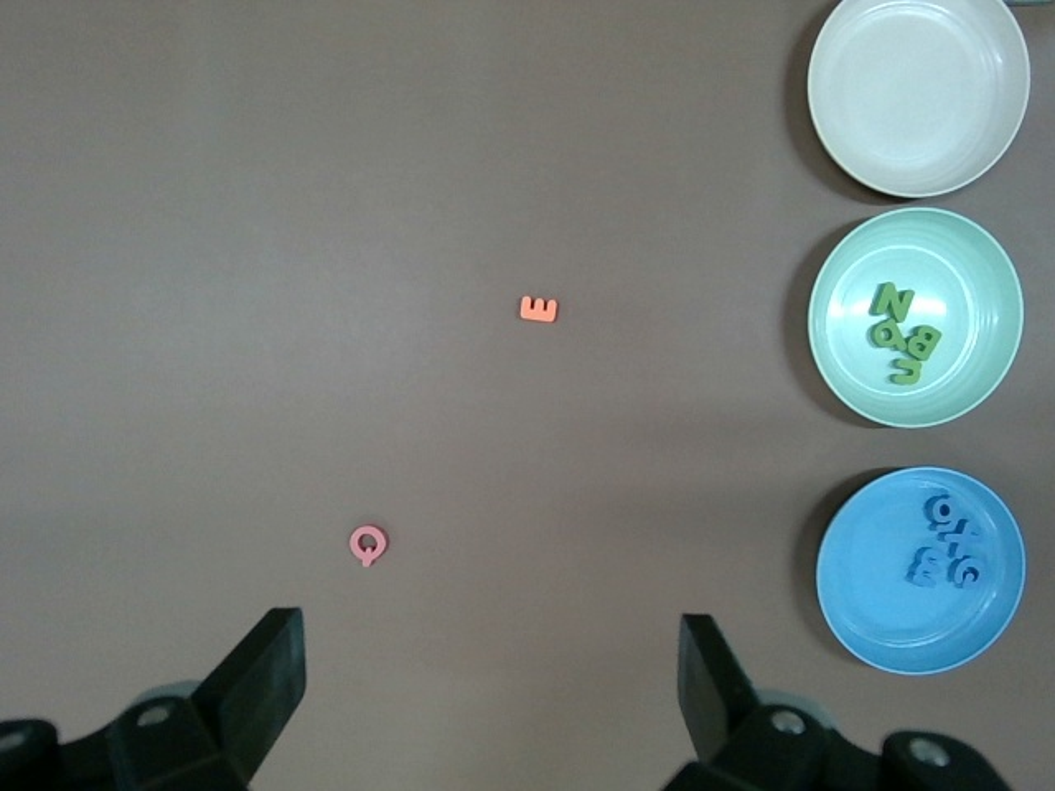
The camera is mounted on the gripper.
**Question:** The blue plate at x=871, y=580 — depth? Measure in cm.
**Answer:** 60.7 centimeters.

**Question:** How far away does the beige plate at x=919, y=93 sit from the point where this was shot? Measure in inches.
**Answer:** Estimated at 22.9 inches.

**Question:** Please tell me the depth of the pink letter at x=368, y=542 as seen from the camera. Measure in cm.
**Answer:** It's about 59.9 centimeters away.

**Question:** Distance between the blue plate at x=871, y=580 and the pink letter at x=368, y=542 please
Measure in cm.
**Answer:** Close to 48.0 centimeters.

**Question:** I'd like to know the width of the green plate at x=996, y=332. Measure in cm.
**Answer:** It's about 19.7 centimeters across.

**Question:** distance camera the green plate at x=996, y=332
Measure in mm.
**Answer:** About 584 millimeters.

